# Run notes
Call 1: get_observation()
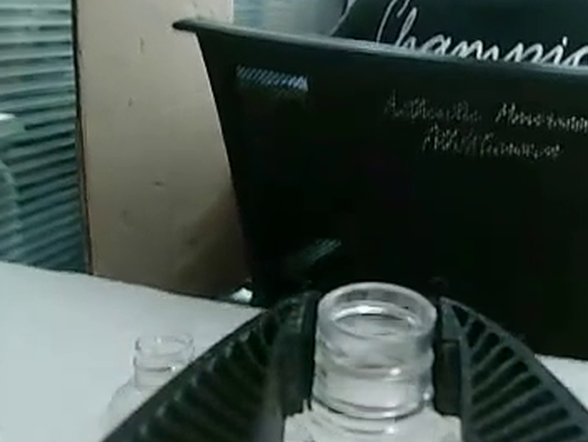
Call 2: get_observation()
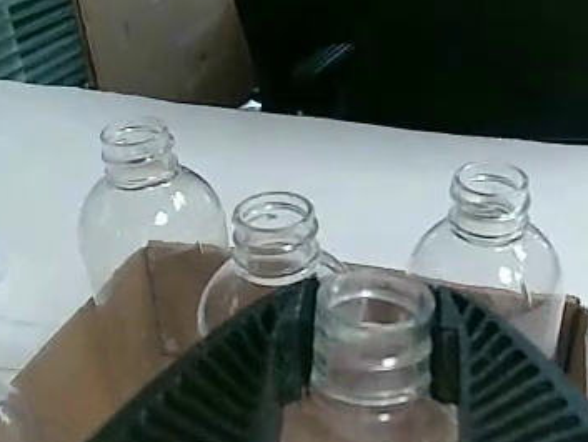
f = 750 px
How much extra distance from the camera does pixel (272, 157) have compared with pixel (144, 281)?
18.0 cm

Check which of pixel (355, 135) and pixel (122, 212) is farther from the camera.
Pixel (355, 135)

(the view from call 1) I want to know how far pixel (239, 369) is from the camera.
11.0 cm

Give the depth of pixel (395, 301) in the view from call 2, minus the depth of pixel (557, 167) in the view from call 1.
-42.5 cm

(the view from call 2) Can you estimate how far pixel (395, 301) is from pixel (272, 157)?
31.7 cm

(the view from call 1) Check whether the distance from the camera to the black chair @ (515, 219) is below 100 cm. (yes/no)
Yes

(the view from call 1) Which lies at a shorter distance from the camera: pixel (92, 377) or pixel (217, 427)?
Pixel (217, 427)

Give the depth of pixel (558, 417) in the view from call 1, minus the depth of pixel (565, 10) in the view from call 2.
-43.0 cm

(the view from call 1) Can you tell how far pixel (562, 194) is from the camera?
56.9 cm

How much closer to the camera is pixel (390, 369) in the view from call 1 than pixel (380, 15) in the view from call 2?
43.6 cm

